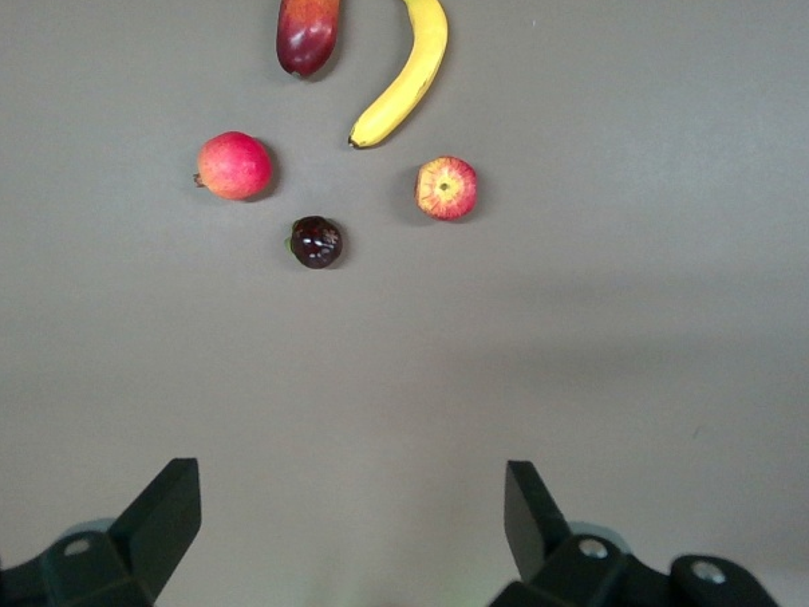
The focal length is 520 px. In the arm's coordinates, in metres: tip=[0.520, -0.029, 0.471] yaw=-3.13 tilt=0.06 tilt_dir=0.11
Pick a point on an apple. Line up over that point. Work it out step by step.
Apple: at (444, 192)
Spot straight below the gripper: (400, 305)
Gap right in the picture: about 0.051 m
Gap up in the picture: about 0.129 m
Picture right, in the arm's axes = (cos(yaw), sin(yaw)) = (cos(-3.13), sin(-3.13)) = (-1.000, -0.012)
Picture up, in the arm's axes = (-sin(yaw), cos(yaw)) = (0.012, -1.000)
Move = gap right * picture right + gap up * picture up = 0.051 * (-1.000, -0.012) + 0.129 * (0.012, -1.000) = (-0.049, -0.130) m
New position = tip + move = (0.520, -0.029) + (-0.049, -0.130) = (0.471, -0.159) m
Distance to move = sqrt((-0.049)^2 + (-0.130)^2) = 0.139 m
Lined up before the move (within 0.02 m)? 0.139 >= 0.02, so no
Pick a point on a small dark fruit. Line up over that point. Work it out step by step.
Small dark fruit: at (316, 239)
Spot straight below the gripper: (400, 305)
Gap right in the picture: about -0.091 m
Gap up in the picture: about 0.082 m
Picture right, in the arm's axes = (cos(yaw), sin(yaw)) = (cos(-3.13), sin(-3.13)) = (-1.000, -0.012)
Picture up, in the arm's axes = (-sin(yaw), cos(yaw)) = (0.012, -1.000)
Move = gap right * picture right + gap up * picture up = -0.091 * (-1.000, -0.012) + 0.082 * (0.012, -1.000) = (0.092, -0.081) m
New position = tip + move = (0.520, -0.029) + (0.092, -0.081) = (0.612, -0.110) m
Distance to move = sqrt(0.092^2 + (-0.081)^2) = 0.123 m
Lined up before the move (within 0.02 m)? 0.123 >= 0.02, so no
